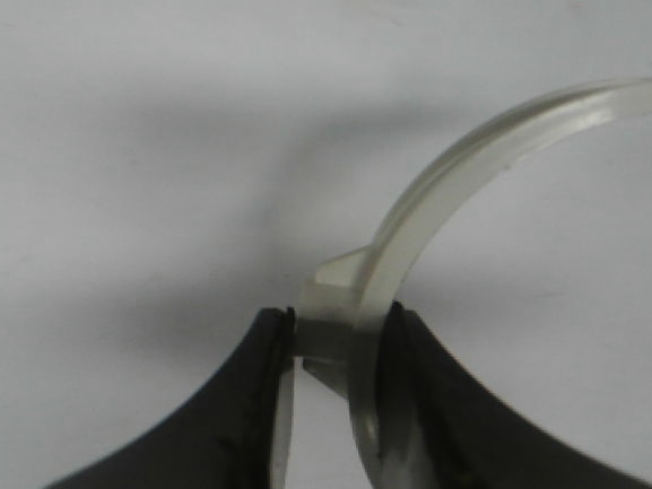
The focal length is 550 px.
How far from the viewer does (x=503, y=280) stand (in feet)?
0.794

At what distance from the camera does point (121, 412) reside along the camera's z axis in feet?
0.708

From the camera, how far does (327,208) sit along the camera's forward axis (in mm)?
221

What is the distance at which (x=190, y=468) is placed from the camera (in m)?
0.065

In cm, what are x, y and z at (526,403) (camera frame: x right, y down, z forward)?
(9.0, 7.2, 25.4)

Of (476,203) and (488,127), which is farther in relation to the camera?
(476,203)

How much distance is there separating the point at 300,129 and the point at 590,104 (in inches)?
4.91

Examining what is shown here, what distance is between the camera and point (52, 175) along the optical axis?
0.650 ft

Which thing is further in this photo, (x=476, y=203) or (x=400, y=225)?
(x=476, y=203)

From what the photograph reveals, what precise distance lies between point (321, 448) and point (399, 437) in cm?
14.4

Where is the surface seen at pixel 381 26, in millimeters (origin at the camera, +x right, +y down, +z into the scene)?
(22, -86, 215)

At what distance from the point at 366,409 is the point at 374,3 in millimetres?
158

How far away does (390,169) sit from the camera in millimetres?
225

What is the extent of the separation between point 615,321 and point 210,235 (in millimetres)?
186

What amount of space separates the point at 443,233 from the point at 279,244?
7.0cm

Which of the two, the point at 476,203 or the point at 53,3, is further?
the point at 476,203

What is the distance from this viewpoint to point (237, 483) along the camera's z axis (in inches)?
2.41

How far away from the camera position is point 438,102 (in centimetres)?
22.5

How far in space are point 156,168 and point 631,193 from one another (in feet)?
0.670

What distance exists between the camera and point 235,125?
0.209 m

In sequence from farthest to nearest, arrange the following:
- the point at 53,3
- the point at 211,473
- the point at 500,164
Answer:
the point at 53,3, the point at 500,164, the point at 211,473

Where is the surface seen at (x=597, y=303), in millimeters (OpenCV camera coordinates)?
(123, 27, 253)

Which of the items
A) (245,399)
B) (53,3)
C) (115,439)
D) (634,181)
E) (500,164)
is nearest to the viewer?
(245,399)
